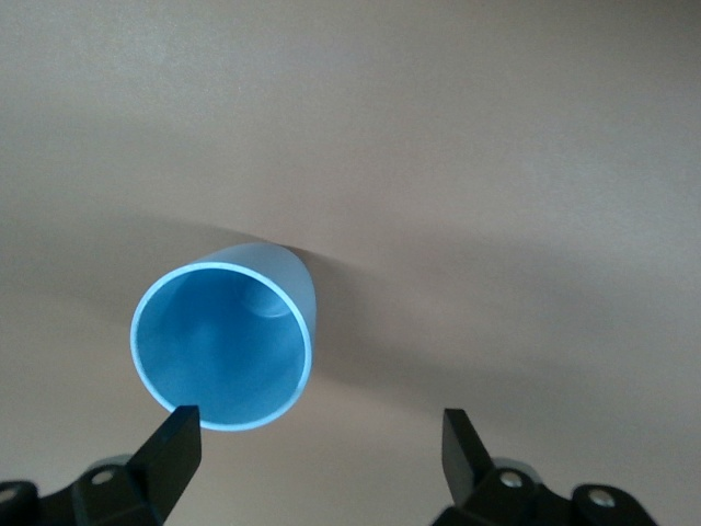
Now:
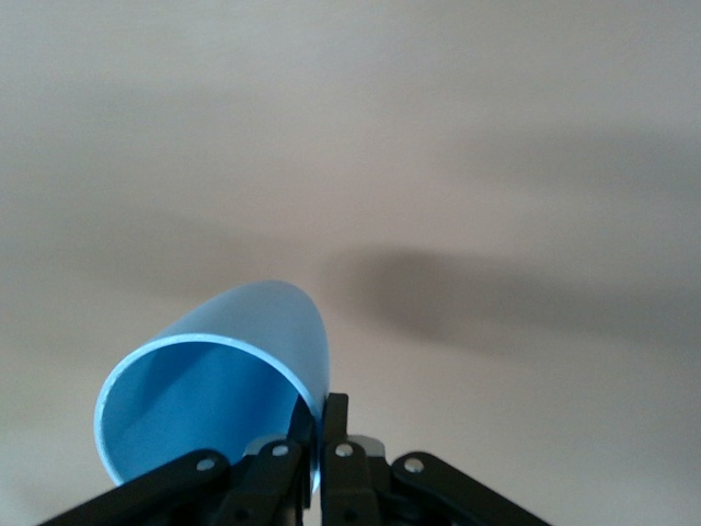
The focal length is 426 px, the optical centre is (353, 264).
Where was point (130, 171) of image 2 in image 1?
out of view
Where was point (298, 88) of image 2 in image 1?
[50, 124]
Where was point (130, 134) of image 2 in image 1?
out of view
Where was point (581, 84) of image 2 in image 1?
[322, 178]
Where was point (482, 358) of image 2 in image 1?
[227, 435]
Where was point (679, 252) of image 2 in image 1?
[404, 343]
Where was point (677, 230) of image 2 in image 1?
[402, 323]
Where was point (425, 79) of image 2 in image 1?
[182, 144]
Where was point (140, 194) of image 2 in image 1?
out of view
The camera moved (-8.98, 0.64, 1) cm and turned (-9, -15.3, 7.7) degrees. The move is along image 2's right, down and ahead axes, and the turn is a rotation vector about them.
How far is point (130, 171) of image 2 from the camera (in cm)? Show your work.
Same point in image 1: out of view, so can't triangulate
Depth ≈ 32.5 cm
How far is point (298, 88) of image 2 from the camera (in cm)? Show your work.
Same point in image 1: (50, 124)
Lens distortion: small
Without the rotation = (50, 124) rotated by (9, 15.3, -7.7) degrees = (168, 104)
Parallax in x = 168 - 298 = -130 px
Pixels from centre = 168 - 353 = -185 px
Depth = (focal length · move right - pixels from centre · move ahead) / parallax = (426 · (-8.98) - (-185) · 1) / (-130) = (-3825.48 - (-185)) / (-130) = -3640.48 / (-130) = 28.0 cm
